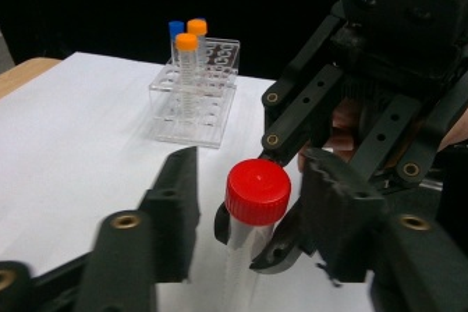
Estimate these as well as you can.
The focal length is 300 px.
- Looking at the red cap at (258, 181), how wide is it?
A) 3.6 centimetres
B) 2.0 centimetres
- B) 2.0 centimetres
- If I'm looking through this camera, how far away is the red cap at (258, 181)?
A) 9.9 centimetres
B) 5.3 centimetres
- A) 9.9 centimetres
